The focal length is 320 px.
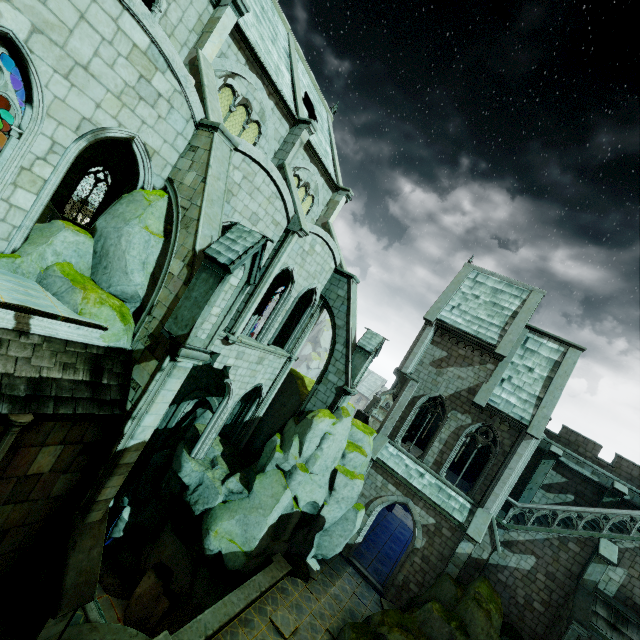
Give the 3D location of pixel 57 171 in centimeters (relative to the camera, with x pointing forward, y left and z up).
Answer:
(823, 675, 382)

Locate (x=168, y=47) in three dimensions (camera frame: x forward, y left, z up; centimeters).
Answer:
(876, 415, 746)

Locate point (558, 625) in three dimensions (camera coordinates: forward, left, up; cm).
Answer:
(1588, -1183, -1516)

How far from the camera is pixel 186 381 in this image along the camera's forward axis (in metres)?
23.7

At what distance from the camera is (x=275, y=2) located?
18141 millimetres

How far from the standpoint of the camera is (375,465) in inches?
821

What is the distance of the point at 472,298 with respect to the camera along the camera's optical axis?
22469 mm

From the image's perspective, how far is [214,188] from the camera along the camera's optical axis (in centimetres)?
952

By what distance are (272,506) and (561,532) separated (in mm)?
15452

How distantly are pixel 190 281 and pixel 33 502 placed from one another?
6.37 metres

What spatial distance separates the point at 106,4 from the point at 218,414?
16428 mm

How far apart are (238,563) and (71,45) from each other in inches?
756

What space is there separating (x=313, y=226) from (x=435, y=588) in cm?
2018

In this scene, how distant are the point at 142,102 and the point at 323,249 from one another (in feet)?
36.5

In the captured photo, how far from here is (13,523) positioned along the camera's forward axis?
7.43m

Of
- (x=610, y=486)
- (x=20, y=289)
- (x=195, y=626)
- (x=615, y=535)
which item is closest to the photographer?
(x=20, y=289)

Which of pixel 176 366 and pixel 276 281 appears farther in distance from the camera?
pixel 276 281

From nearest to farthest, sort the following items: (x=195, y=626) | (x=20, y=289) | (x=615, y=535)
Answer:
(x=20, y=289)
(x=195, y=626)
(x=615, y=535)

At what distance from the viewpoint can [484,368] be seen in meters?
20.3

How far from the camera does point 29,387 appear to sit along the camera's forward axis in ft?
21.7

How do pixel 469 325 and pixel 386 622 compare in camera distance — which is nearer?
pixel 386 622

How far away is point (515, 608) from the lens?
56.5 ft

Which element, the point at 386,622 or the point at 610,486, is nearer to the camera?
the point at 386,622
